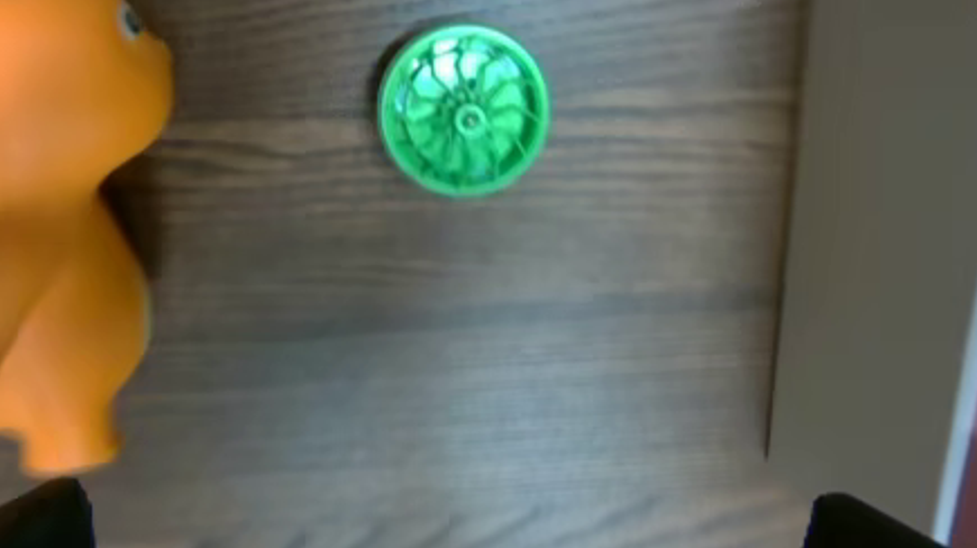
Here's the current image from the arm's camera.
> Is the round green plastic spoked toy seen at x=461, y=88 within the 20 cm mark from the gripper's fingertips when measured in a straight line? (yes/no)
Yes
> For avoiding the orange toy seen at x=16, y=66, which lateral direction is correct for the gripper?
right
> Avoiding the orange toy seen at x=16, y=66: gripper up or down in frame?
down
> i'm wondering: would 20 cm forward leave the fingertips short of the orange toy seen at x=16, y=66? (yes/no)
No
